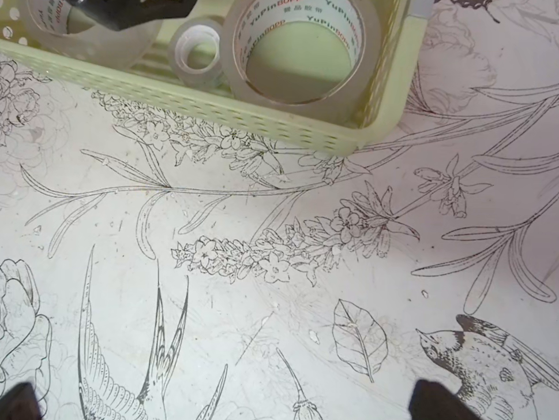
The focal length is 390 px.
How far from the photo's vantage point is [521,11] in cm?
28.3

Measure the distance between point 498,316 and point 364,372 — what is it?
88 mm

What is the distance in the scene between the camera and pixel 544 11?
0.282 meters

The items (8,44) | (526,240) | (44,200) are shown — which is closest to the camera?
(8,44)

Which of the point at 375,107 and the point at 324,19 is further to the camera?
the point at 324,19

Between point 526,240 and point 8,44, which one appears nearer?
point 8,44

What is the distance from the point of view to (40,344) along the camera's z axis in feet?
0.924

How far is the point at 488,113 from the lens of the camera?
10.95 inches

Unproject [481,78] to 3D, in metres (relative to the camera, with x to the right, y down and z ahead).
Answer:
(0.133, -0.083, 0.280)

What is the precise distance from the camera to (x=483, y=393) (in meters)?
0.265

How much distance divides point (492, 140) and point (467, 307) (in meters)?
0.103

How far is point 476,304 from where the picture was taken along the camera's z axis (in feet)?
0.882

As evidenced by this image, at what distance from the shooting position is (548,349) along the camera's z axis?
0.265 meters

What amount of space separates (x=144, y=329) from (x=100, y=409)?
6.2 cm

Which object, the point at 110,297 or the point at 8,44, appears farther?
the point at 110,297

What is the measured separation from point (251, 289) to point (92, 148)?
163 millimetres

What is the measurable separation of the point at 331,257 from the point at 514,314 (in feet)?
0.369

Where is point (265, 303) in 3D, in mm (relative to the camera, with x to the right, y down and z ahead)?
(-12, 60, 276)

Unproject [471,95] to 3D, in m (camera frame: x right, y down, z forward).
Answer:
(0.126, -0.073, 0.280)

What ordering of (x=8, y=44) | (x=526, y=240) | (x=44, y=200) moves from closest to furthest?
(x=8, y=44) → (x=526, y=240) → (x=44, y=200)

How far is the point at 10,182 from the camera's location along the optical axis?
0.295 meters

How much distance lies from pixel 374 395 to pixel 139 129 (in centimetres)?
24.1

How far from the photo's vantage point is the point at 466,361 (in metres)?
0.266
